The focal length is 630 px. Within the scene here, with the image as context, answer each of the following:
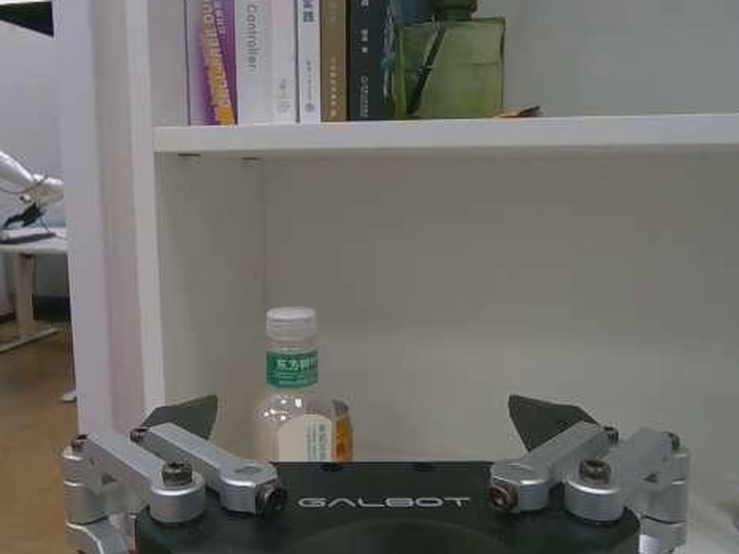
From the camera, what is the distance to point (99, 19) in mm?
708

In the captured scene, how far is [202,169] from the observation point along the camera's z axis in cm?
53.4

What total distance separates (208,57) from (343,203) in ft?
0.76

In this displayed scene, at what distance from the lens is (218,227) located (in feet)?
1.88

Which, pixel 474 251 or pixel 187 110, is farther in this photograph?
pixel 474 251

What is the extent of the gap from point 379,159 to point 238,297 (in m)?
0.21

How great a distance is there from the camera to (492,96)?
519 mm

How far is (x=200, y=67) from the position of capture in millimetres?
499

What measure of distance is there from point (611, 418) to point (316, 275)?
0.34 metres

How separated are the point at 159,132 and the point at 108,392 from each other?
44.5cm

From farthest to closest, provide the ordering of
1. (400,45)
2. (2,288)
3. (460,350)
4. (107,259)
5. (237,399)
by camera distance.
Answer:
(2,288)
(107,259)
(460,350)
(237,399)
(400,45)

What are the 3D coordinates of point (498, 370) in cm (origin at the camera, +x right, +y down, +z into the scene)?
(13.6, 9.9, 67.8)

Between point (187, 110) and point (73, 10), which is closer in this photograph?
point (187, 110)

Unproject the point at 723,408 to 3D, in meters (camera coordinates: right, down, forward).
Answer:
(0.353, 0.131, 0.645)

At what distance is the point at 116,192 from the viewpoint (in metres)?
0.74

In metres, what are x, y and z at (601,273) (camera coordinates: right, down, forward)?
(0.233, -0.004, 0.644)

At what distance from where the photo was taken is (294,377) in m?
0.48

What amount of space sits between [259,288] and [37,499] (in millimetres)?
1795

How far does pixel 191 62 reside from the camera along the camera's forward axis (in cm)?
50.0

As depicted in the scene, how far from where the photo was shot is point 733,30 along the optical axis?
590mm

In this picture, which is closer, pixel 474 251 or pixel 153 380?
pixel 153 380

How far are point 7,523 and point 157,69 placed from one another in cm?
194.0

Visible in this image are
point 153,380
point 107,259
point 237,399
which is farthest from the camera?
point 107,259
